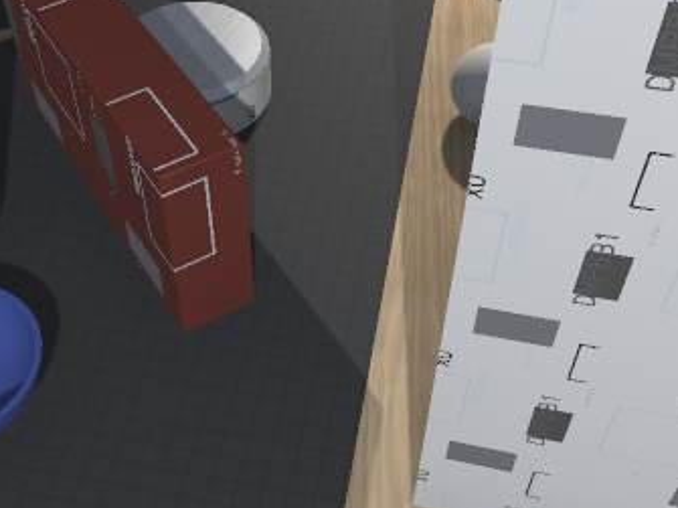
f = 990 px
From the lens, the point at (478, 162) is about 250 mm away.
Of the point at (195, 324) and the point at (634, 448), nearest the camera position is the point at (634, 448).
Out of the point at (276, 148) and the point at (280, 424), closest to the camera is the point at (280, 424).
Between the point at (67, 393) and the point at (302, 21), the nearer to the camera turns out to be the point at (67, 393).
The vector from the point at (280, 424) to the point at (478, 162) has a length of 196 mm.
